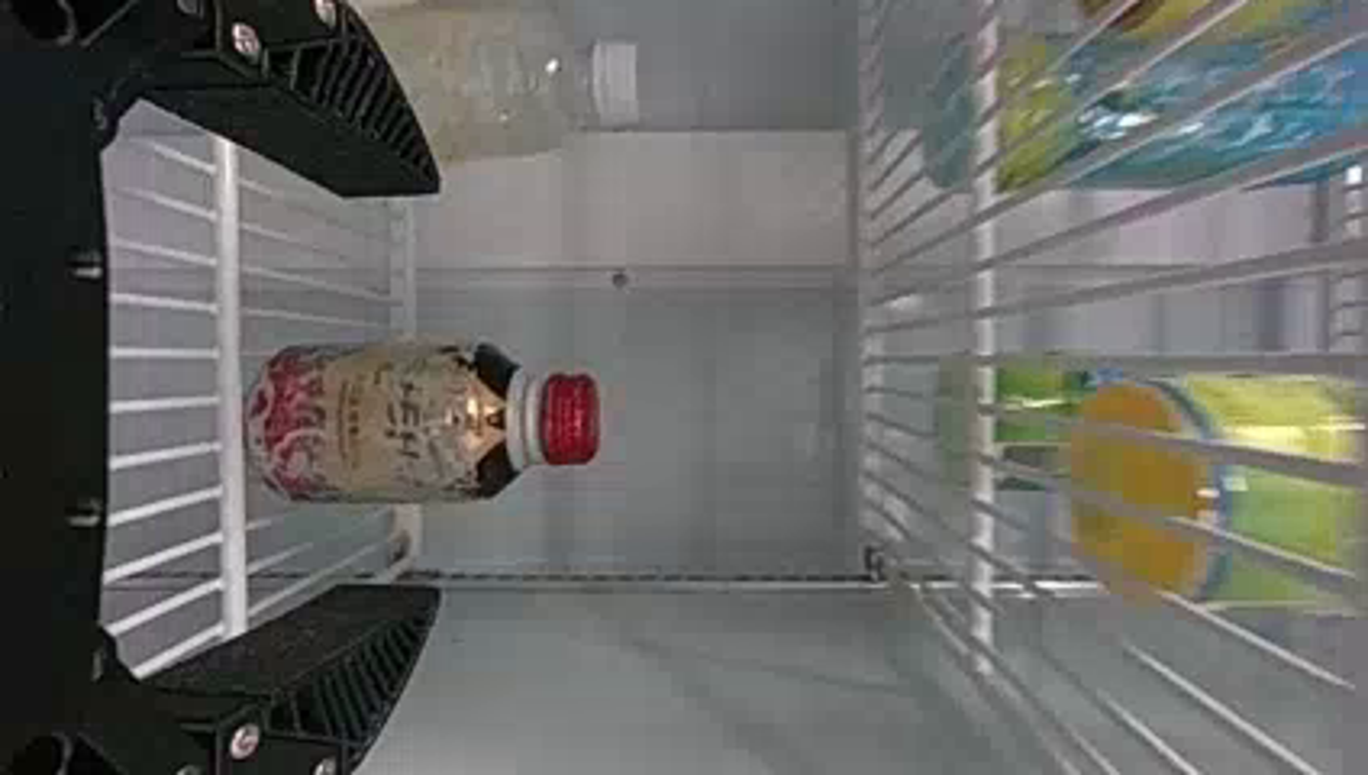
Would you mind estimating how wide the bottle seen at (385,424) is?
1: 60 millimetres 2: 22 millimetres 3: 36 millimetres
1
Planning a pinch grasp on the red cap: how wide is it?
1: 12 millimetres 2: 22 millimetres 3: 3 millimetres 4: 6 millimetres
2
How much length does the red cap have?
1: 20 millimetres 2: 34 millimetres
2
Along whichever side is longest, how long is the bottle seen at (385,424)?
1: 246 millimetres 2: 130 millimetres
2
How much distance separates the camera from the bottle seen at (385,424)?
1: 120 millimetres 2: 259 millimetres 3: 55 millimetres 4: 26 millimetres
2
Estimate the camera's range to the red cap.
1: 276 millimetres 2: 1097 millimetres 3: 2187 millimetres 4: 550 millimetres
1
